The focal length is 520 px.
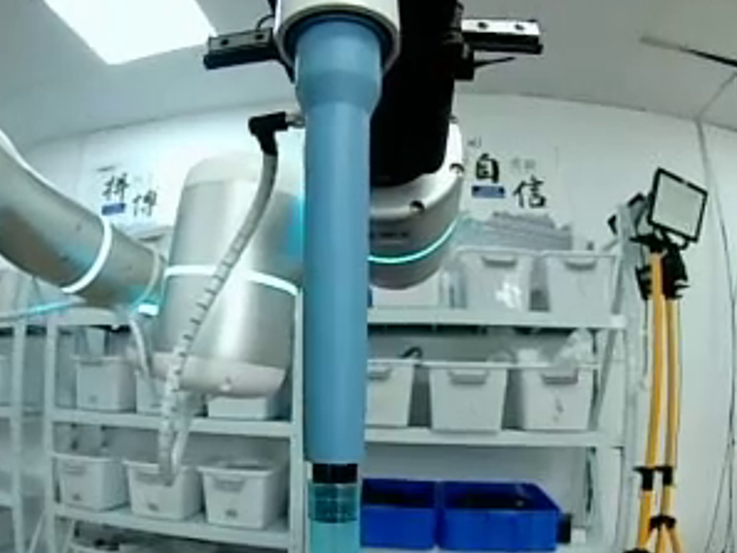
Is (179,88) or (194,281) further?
(179,88)

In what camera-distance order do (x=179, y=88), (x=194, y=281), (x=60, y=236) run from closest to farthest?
(x=194, y=281) → (x=60, y=236) → (x=179, y=88)

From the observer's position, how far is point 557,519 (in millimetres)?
1555

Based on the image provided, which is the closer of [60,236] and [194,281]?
[194,281]

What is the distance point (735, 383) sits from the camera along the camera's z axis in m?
2.14

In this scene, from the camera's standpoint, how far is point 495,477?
2162 millimetres

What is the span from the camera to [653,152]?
97.45 inches

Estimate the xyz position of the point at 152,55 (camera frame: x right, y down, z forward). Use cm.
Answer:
(-102.1, -114.3, 228.2)

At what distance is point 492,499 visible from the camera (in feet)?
6.54

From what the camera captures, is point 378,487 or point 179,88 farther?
point 179,88

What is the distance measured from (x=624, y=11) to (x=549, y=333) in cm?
146.1

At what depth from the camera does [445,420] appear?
169.2 centimetres

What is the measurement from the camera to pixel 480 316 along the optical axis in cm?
180.3

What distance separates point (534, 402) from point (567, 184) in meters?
1.26

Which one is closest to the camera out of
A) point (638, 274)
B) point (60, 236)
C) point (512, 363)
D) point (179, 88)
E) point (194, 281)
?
point (194, 281)

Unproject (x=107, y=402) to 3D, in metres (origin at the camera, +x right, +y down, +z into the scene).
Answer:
(-1.081, 0.487, 1.932)

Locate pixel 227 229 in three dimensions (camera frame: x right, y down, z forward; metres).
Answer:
(-0.096, -0.035, 0.354)

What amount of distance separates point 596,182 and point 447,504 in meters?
1.72

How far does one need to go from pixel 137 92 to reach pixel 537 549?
2.88 metres

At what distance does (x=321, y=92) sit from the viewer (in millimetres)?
89

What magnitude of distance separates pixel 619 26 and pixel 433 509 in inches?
84.37

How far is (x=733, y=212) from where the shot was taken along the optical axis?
236.0cm

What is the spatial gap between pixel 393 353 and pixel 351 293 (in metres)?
2.14
